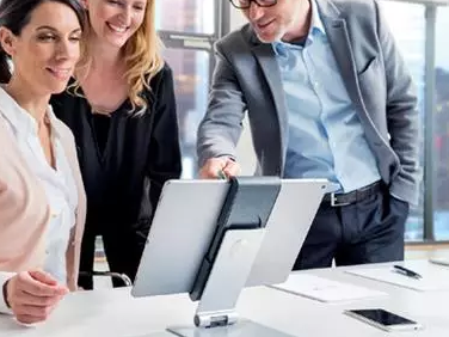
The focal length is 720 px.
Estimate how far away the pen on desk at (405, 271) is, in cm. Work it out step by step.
Edge pixels: (393, 265), (421, 277)
Real size across the view ~ 6.7 cm
Size in pixels = sqrt((421 - 393)**2 + (277 - 265)**2) = 30 px
Distance from the camera = focal length * real size / size in pixels = 720 * 6.7 / 30 = 160.8 cm
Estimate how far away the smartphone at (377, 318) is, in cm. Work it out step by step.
Edge pixels: (344, 311), (419, 325)
Real size across the view ~ 12.2 cm
Size in pixels = sqrt((419 - 344)**2 + (325 - 311)**2) = 76 px
Distance from the camera = focal length * real size / size in pixels = 720 * 12.2 / 76 = 115.6 cm
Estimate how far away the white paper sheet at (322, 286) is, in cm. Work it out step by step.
Edge pixels: (272, 285), (386, 294)
Real size across the view ~ 22.2 cm
Size in pixels = sqrt((386 - 272)**2 + (294 - 285)**2) = 114 px
Distance from the camera = focal length * real size / size in pixels = 720 * 22.2 / 114 = 140.2 cm
